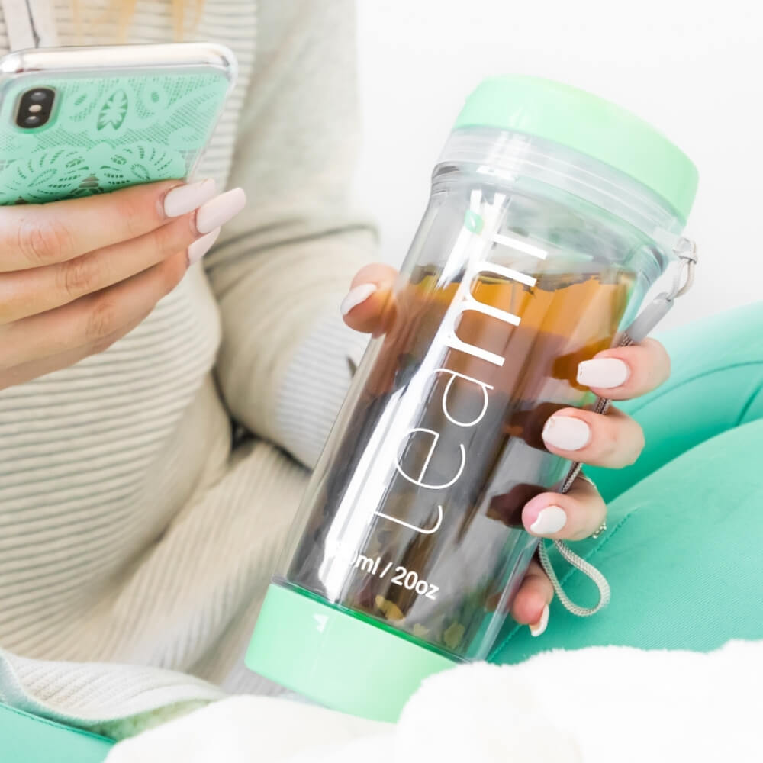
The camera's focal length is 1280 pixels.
> Please work out how wide the drink tumbler is. Answer in centimeters.
7.7cm
> Report the point-to-point distance between the gray cord strap at column 602, row 407 and the mint green tumbler base at column 337, row 656. Answer in centimeters.
13.1cm
> the drink tumbler vs the mint green tumbler lid at column 584, row 132, which is bigger irl
The drink tumbler
